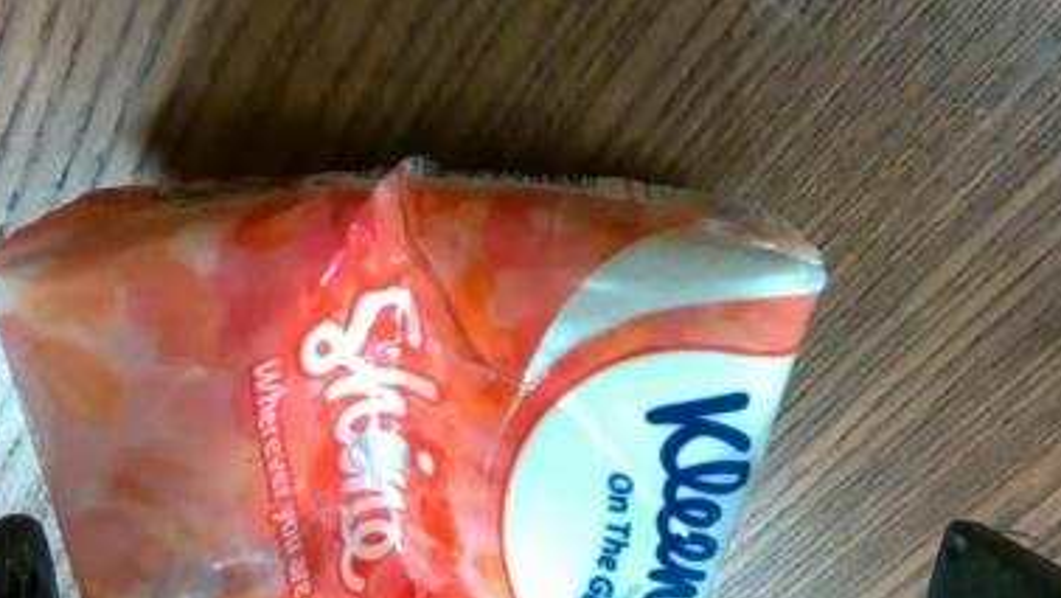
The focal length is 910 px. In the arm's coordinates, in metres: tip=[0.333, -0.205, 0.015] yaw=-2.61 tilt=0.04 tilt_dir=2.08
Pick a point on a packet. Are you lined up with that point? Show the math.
Packet: at (402, 388)
Spot straight below the gripper: (489, 562)
Offset right in the image ≈ -0.007 m
Offset up in the image ≈ 0.023 m
Image right, in the arm's axes = (cos(yaw), sin(yaw)) = (cos(-2.61), sin(-2.61)) = (-0.862, -0.507)
Image up, in the arm's axes = (-sin(yaw), cos(yaw)) = (0.507, -0.862)
Move = offset right · image right + offset up · image up = -0.007 · (-0.862, -0.507) + 0.023 · (0.507, -0.862) = (0.018, -0.016) m
Target = tip + move = (0.333, -0.205) + (0.018, -0.016) = (0.351, -0.221) m
Distance to move = √(0.018² + (-0.016)²) = 0.024 m
Lined up (within 0.02 m)? 0.024 ≥ 0.02, so no
